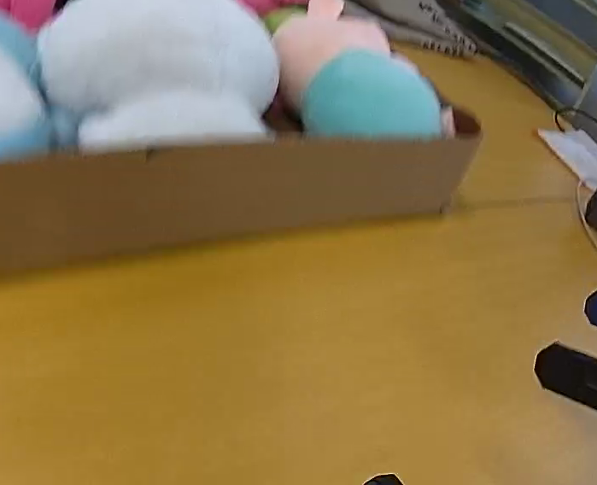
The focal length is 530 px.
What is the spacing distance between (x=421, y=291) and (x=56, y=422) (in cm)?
25.1

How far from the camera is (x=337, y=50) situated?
384mm

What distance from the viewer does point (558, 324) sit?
15.53 inches

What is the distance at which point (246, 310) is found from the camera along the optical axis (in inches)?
11.67

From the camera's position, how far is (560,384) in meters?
0.190

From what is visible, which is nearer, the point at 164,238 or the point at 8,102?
the point at 8,102

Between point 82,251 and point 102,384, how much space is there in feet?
0.254

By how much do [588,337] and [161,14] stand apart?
1.322 ft

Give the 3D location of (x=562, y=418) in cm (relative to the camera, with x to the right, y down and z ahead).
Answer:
(19.3, 10.9, 32.1)

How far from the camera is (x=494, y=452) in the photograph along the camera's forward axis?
282mm

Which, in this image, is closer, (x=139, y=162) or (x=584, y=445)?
(x=139, y=162)

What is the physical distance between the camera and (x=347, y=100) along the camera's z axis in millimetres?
366

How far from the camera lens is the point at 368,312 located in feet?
1.076

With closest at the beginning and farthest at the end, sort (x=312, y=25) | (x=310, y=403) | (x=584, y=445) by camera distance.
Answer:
1. (x=310, y=403)
2. (x=584, y=445)
3. (x=312, y=25)

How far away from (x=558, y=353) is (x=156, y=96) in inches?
9.70

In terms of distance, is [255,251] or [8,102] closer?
[8,102]

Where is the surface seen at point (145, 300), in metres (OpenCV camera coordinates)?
(-0.084, 0.032, 0.280)

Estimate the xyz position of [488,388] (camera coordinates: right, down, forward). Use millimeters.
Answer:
(127, 86, 317)

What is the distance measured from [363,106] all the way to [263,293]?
15.2 centimetres

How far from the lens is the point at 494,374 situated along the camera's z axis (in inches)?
12.89

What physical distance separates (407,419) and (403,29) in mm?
692

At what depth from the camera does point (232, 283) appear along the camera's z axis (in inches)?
12.13

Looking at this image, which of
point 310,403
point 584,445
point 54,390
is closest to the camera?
point 54,390
